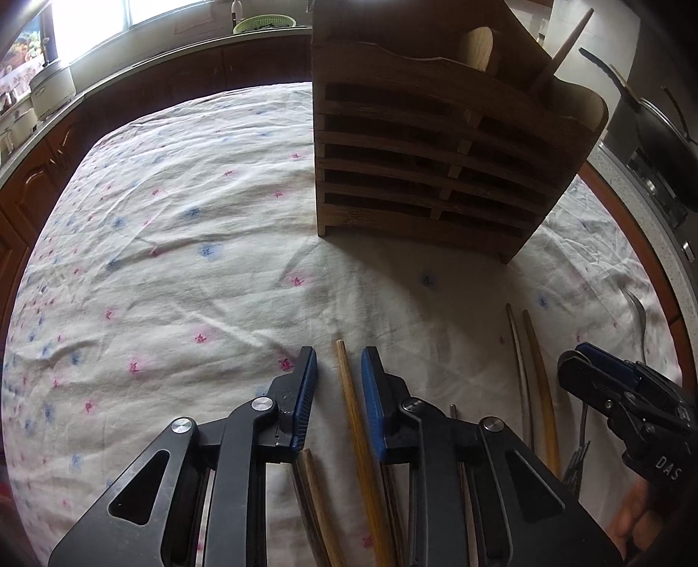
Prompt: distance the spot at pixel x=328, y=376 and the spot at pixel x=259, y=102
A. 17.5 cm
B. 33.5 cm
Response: B

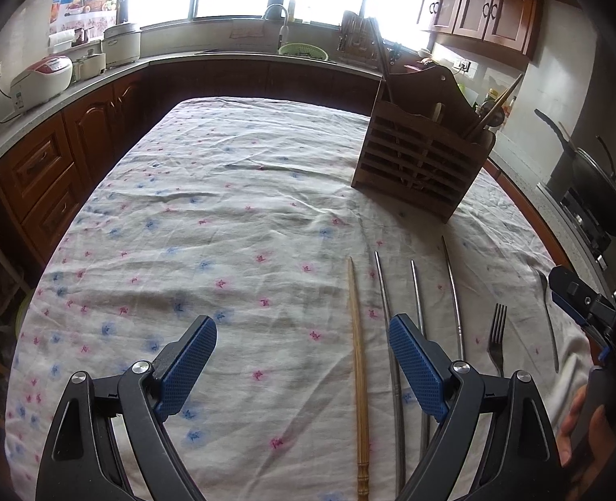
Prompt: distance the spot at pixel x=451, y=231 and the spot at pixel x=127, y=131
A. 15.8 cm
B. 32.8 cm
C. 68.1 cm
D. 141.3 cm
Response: D

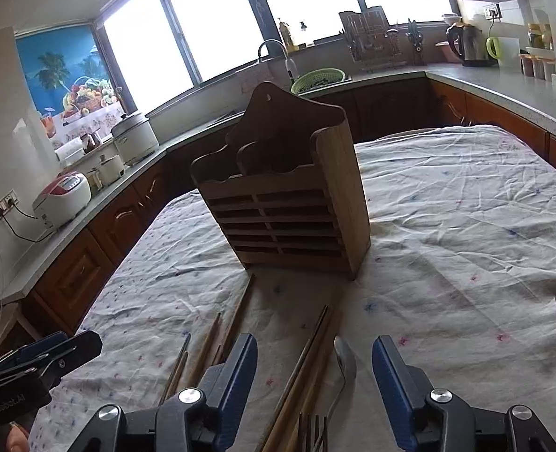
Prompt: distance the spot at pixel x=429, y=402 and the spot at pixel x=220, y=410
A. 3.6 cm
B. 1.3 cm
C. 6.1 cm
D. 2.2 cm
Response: C

